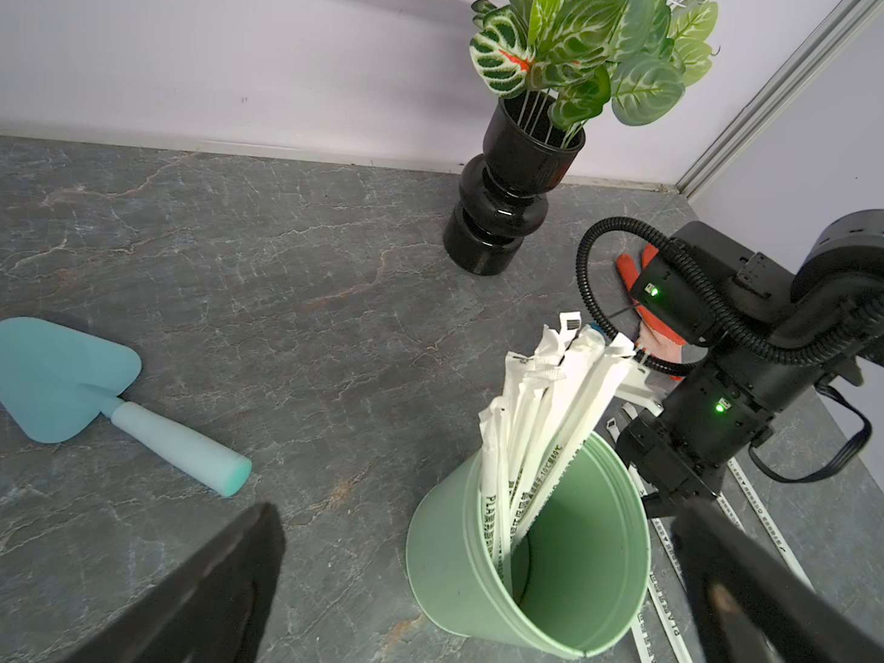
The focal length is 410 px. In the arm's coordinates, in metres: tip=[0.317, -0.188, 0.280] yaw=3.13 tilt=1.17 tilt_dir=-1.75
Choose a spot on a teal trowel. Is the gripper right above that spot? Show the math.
Teal trowel: pixel (55, 373)
Spot straight below the gripper: (339, 603)
Offset right in the picture ≈ -0.224 m
Offset up in the picture ≈ 0.123 m
Picture right, in the arm's axes = (cos(yaw), sin(yaw)) = (cos(3.13), sin(3.13)) = (-1.000, 0.012)
Picture up, in the arm's axes = (-sin(yaw), cos(yaw)) = (-0.012, -1.000)
Move = offset right * picture right + offset up * picture up = -0.224 * (-1.000, 0.012) + 0.123 * (-0.012, -1.000) = (0.223, -0.126) m
Goal = tip + move = (0.317, -0.188) + (0.223, -0.126) = (0.540, -0.314) m
Length of the move = sqrt(0.223^2 + (-0.126)^2) = 0.256 m
Lined up (within 0.02 m)? 0.256 >= 0.02, so no
